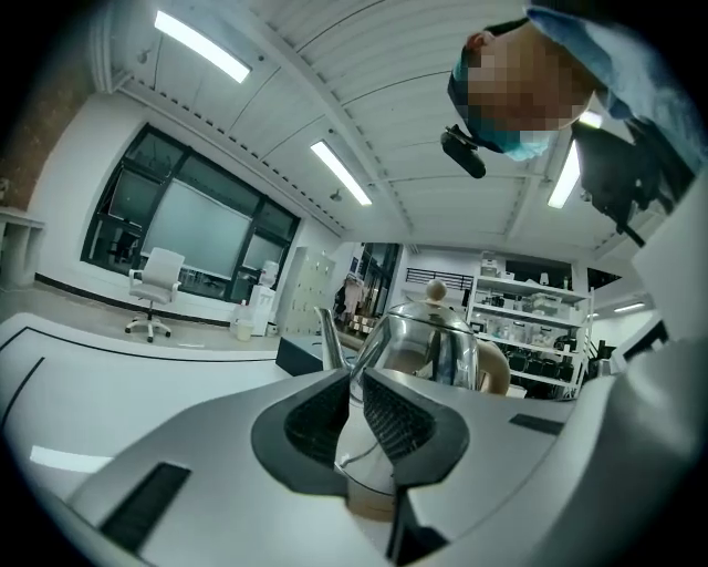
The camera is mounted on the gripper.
Could you work out the distance between the spot at [455, 239] and the spot at [240, 321]?
[a] 3.9 m
[b] 2.0 m
a
Could you work out the distance between the spot at [468, 187] and the spot at [373, 133]?
[a] 3.1 m
[b] 0.7 m
[c] 1.4 m
[d] 6.6 m
c
Could you work out the distance between the spot at [309, 266] and the spot at [360, 254]?
[a] 4.1 m
[b] 2.4 m
b
Depth of the spot at [309, 266] from the viewer?
[a] 2.2 m
[b] 3.1 m
b
How much more remote from the camera is the spot at [468, 187] than the spot at [373, 133]?
[a] 0.6 m
[b] 0.3 m
b
depth from camera for the spot at [360, 254]
[a] 5.2 m
[b] 7.6 m
a
